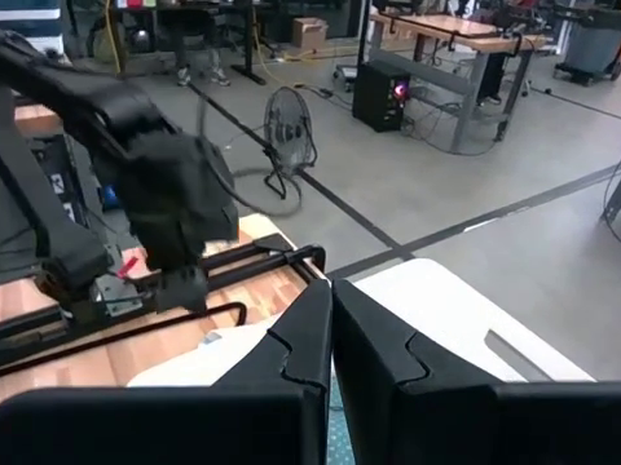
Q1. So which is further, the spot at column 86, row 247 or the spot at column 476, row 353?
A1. the spot at column 86, row 247

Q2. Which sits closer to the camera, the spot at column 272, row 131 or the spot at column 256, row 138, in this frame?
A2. the spot at column 272, row 131

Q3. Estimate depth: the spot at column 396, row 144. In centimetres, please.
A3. 339 centimetres

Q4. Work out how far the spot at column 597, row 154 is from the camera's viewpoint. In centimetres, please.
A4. 356 centimetres

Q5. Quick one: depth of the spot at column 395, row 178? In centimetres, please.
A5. 290 centimetres

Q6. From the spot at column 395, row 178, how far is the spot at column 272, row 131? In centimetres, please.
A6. 92 centimetres

